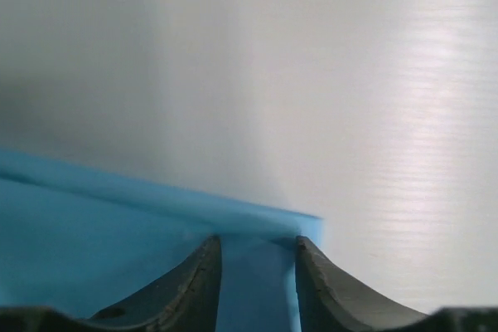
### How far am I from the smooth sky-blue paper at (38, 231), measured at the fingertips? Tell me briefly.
8.9 cm, roughly.

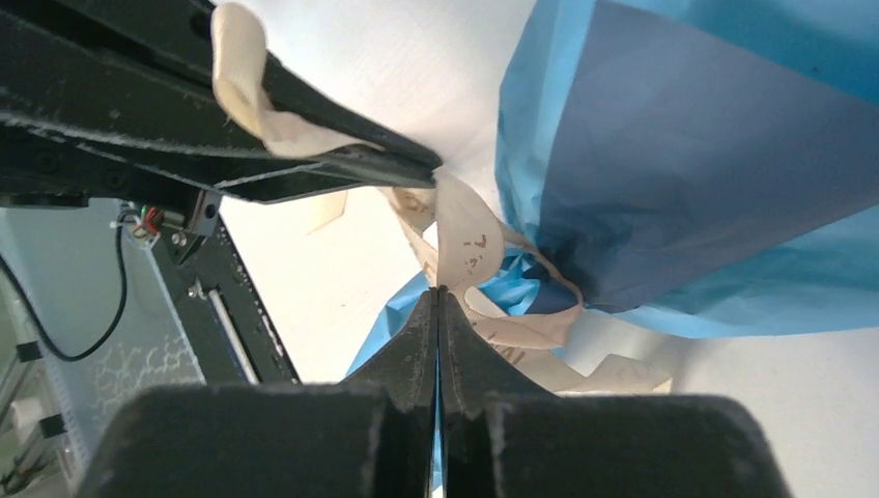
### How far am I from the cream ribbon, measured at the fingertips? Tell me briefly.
1.3 cm, roughly.

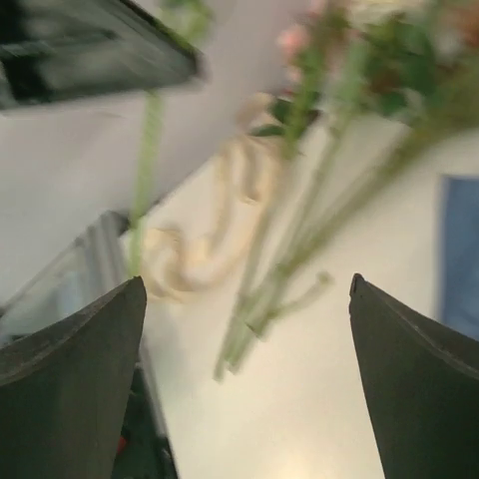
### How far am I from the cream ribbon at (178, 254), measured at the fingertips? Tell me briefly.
41.0 cm, roughly.

